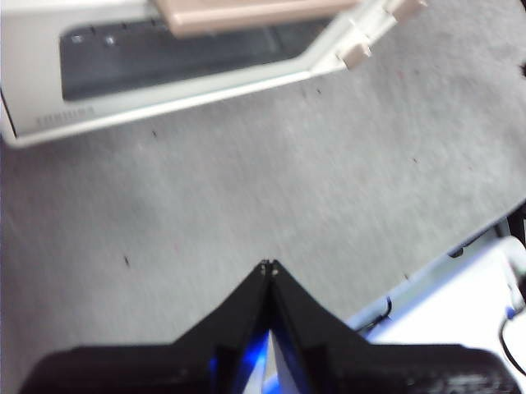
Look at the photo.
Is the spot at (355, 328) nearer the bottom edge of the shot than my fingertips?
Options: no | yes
yes

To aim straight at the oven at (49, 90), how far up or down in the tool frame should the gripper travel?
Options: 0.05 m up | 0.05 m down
0.05 m up

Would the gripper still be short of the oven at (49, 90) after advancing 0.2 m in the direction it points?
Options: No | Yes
No

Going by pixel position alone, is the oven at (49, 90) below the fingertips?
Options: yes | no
no

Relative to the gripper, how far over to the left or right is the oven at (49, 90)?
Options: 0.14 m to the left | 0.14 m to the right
0.14 m to the left

